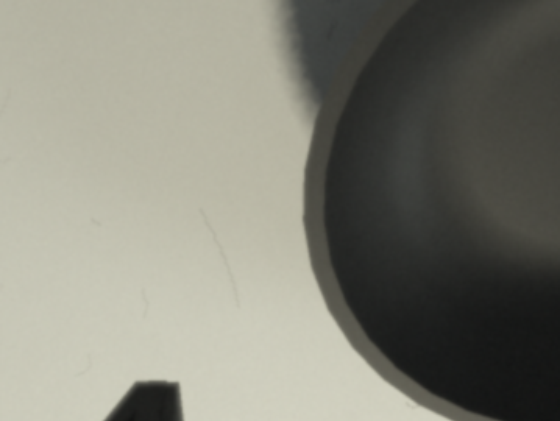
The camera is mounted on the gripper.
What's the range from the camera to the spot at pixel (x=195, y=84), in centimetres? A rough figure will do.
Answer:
It's roughly 16cm from the lens.
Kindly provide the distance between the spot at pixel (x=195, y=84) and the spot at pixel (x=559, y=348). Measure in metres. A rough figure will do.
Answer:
~0.08m
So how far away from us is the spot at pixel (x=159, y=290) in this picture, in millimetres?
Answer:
That's 178mm.
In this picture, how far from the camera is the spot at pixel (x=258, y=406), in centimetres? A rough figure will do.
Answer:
Approximately 19cm.
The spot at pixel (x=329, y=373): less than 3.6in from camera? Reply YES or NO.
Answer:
NO
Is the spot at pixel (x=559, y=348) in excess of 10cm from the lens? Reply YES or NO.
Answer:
YES
